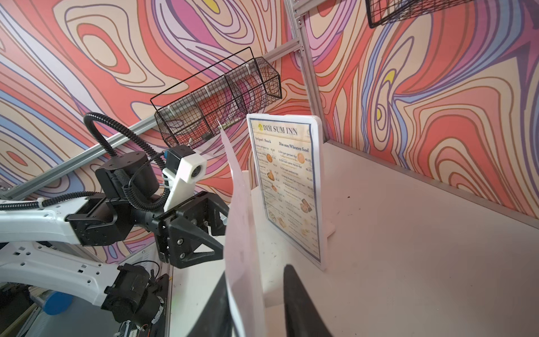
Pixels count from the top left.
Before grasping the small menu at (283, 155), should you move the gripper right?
yes

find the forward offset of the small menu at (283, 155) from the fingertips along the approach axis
approximately 12.0 inches

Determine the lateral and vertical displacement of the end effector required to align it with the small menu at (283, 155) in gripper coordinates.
1.8 inches right, 2.6 inches down

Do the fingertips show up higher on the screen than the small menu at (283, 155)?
no

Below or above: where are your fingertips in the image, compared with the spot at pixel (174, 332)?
above

